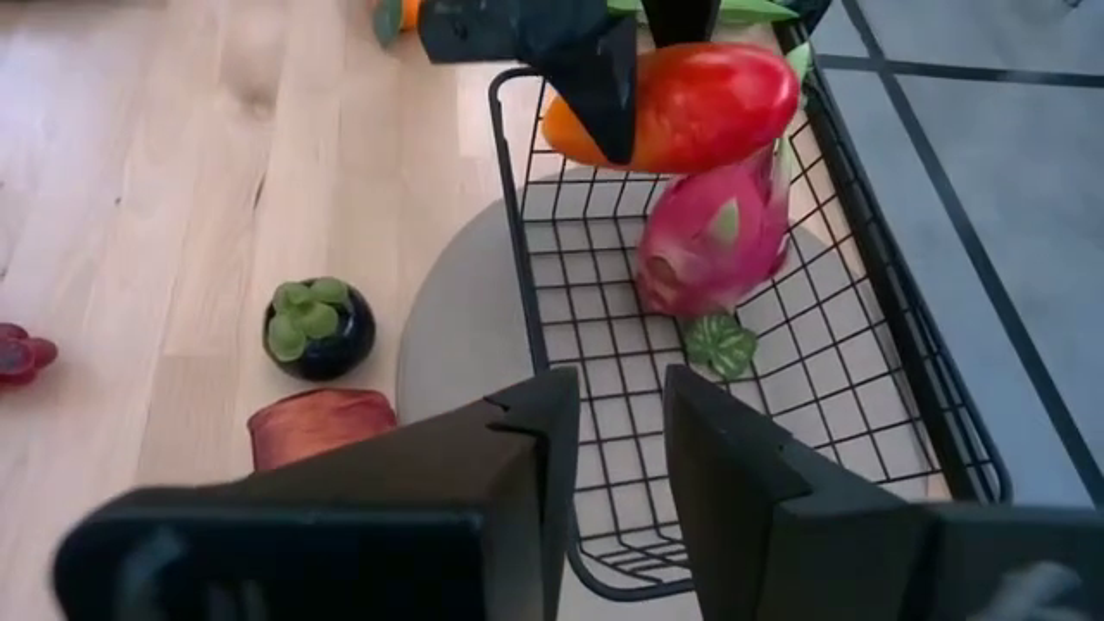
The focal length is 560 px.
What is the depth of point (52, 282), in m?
0.350
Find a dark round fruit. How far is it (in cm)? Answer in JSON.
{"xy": [335, 352], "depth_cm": 32.0}
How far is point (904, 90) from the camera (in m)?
2.094
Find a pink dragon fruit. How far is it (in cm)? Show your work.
Pixel: (711, 250)
Edges: (644, 230), (783, 234)
Apparent size = sqrt((783 - 644)^2 + (234 - 230)^2) = 139 px
Actual size: about 9.3 cm
Depth = focal length * actual size / apparent size = 560 * 9.3 / 139 = 37.5 cm
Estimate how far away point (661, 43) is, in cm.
29.2
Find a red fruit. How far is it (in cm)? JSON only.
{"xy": [43, 351], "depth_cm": 30.7}
